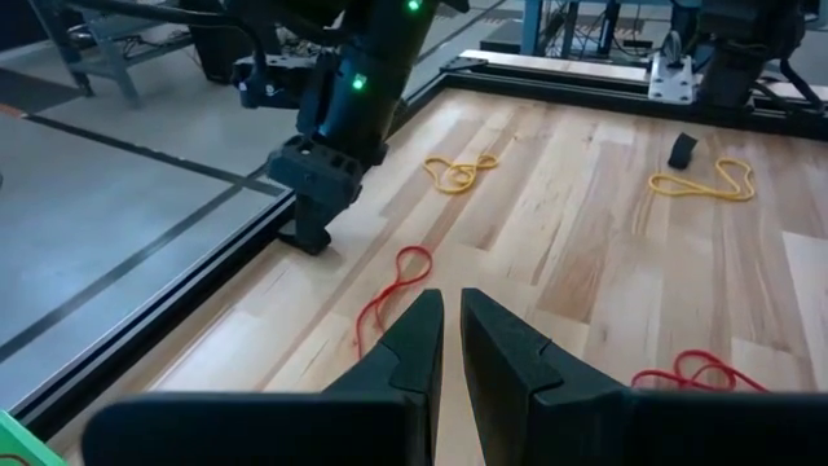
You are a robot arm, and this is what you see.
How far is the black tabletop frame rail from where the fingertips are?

Approx. 27.9 centimetres

